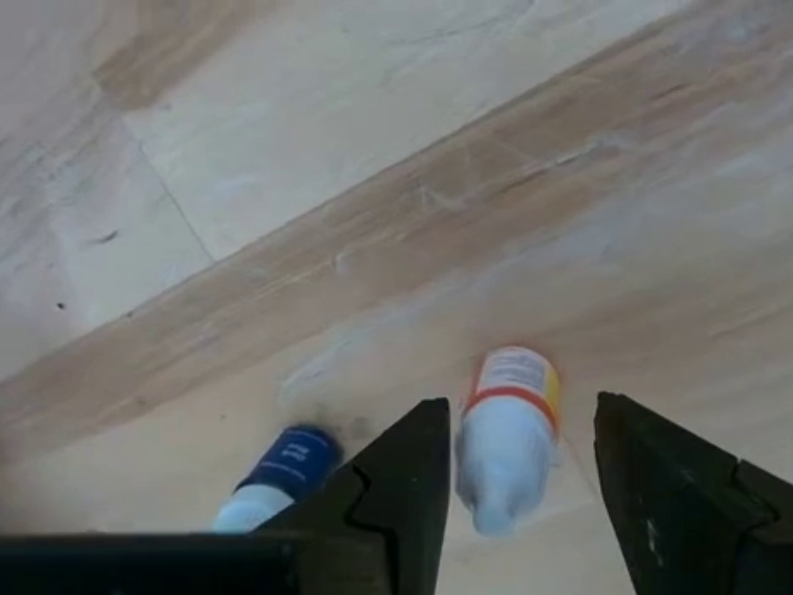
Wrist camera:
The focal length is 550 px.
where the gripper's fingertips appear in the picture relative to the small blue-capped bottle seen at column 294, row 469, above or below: above
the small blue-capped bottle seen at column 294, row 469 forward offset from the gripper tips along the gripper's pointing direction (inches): 0.4
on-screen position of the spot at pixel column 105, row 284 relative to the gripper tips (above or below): above
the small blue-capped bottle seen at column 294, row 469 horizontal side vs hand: left
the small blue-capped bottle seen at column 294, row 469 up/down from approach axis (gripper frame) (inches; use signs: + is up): -0.9
